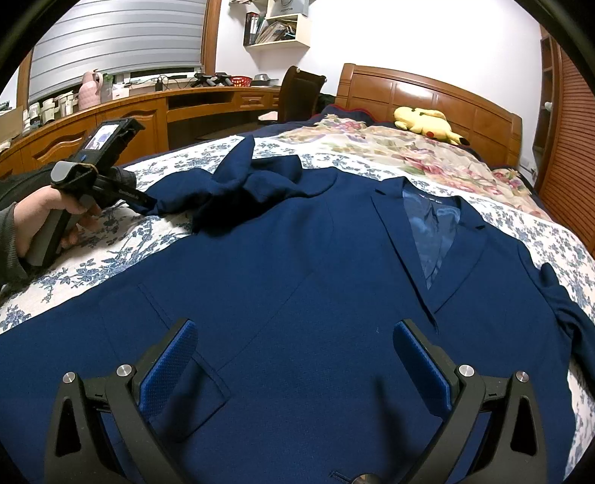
depth check: the surface at (143, 109) vs the surface at (154, 164), which is farther -> surface at (143, 109)
Give me the range from the camera to the surface at (270, 55). Give it in m. -> 1.770
Give the 3D distance separating the surface at (143, 109) and the surface at (145, 140). Give it in m. -> 0.173
Give me the depth of the surface at (147, 115). Give it in m. -> 0.904
What's the depth of the surface at (350, 89) in this frame (m)? -> 1.564
Can you tell how far the surface at (145, 140) is from the camera (m)? -> 0.948
